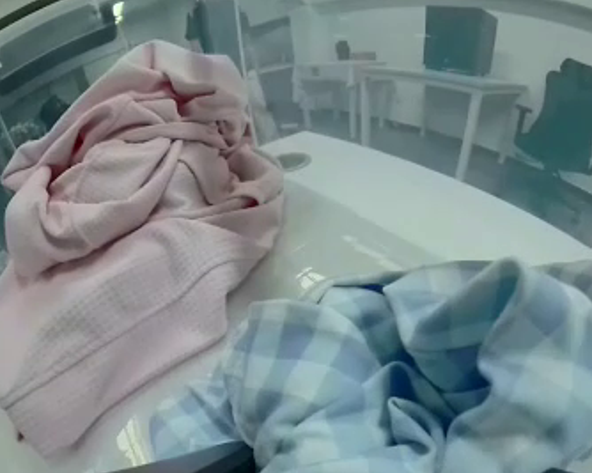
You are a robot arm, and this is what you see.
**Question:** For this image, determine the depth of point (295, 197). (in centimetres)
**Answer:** 30.2cm.

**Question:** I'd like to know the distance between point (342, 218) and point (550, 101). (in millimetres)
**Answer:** 2278mm.

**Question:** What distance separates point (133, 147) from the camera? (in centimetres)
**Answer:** 22.4cm.

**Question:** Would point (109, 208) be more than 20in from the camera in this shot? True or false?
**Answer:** False.

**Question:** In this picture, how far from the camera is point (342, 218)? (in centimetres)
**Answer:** 25.5cm.

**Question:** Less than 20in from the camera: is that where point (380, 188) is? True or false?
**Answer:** True.

